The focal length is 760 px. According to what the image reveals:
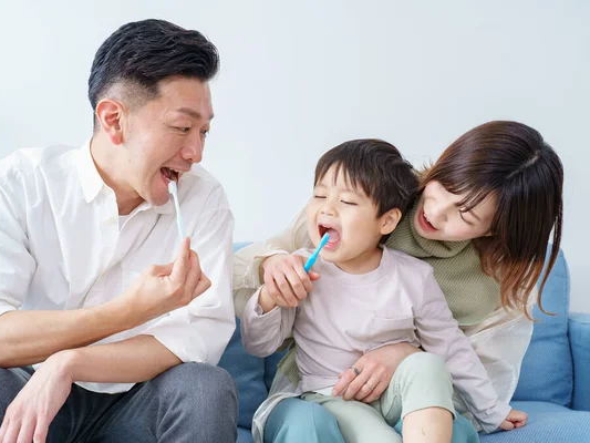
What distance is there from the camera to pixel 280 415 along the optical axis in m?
1.42

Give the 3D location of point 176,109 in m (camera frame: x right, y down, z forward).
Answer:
(-0.22, -0.21, 1.38)

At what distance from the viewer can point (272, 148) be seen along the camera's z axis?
7.01 feet

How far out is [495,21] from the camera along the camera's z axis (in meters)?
2.14

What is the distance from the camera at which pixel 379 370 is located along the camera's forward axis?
4.74 feet

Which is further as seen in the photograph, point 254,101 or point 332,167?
point 254,101

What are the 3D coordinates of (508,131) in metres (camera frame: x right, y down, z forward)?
(0.45, -0.19, 1.57)

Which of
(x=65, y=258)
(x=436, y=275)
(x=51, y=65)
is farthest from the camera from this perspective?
(x=51, y=65)

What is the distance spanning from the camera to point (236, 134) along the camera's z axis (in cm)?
213

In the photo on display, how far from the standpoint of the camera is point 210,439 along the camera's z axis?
46.6 inches

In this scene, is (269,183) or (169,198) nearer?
(169,198)

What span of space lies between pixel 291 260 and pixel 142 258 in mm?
290

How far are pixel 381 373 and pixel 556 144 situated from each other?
3.53 feet

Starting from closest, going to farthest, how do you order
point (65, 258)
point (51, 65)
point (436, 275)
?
1. point (65, 258)
2. point (436, 275)
3. point (51, 65)

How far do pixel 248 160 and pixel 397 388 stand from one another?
3.07ft

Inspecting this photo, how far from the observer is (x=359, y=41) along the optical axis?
2135 millimetres

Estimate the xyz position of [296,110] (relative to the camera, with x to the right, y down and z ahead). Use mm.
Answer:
(3, -314, 2135)

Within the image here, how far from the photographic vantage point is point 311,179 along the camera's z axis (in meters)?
2.14

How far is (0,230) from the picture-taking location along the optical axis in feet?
4.40

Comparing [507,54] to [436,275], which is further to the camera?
[507,54]

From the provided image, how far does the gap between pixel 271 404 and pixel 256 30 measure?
109 cm

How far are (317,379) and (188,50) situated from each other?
0.68m

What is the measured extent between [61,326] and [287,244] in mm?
562
